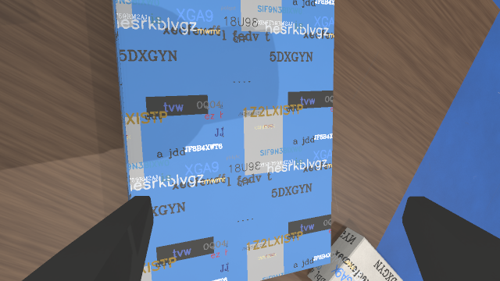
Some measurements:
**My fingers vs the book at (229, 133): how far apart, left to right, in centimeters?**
Left: 2.0 cm.

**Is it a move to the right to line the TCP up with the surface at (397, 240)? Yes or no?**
Yes.

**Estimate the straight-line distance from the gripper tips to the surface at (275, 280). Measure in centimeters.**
About 16.0 cm.

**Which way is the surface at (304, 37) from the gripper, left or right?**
Right.

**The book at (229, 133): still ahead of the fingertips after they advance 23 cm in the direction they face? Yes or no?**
No.

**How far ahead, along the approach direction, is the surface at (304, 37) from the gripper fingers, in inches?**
About 5.1 in.

